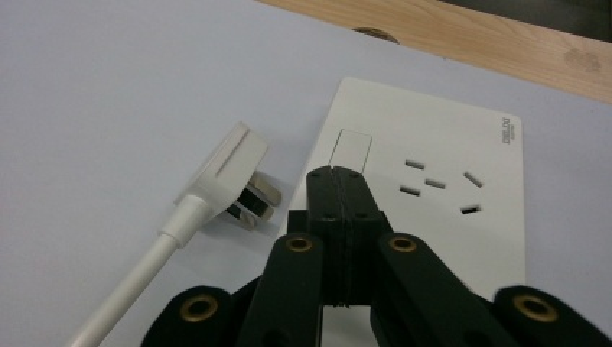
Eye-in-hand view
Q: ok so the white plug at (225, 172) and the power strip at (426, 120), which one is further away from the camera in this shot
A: power strip
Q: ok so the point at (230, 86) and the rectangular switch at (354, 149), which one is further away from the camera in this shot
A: point at (230, 86)
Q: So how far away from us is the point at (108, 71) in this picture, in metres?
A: 0.191
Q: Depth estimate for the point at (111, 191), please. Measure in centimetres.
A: 14.9
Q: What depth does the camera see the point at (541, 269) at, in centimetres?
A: 13.0
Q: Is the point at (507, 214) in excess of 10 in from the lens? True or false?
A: false
